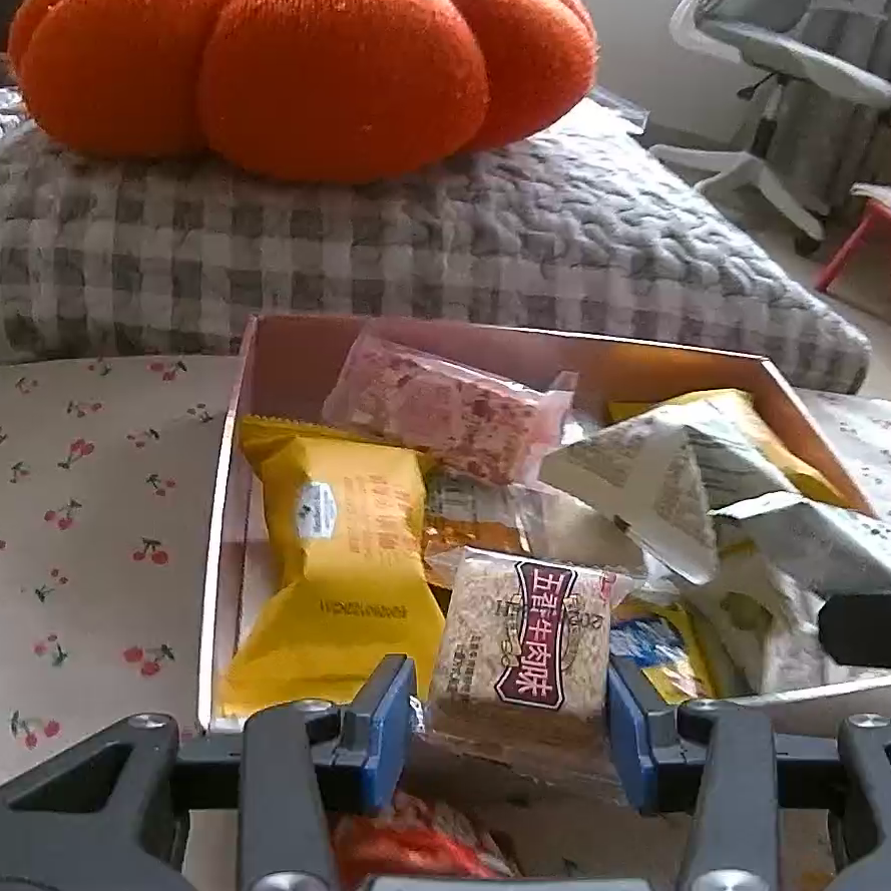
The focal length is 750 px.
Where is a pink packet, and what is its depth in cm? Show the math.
Location: (488, 427)
Endpoints: (336, 382), (560, 434)
Span in the image = sqrt((560 - 336)^2 + (434 - 382)^2) = 230 px
True span ≈ 9.4 cm
Distance = focal length * true span / span in the image = 750 * 9.4 / 230 = 30.7 cm
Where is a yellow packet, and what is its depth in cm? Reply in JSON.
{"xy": [343, 503], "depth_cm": 22.7}
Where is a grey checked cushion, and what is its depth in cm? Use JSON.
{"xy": [53, 251], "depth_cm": 30.2}
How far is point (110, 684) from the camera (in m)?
0.214
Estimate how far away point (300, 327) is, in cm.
30.7
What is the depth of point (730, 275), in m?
0.429
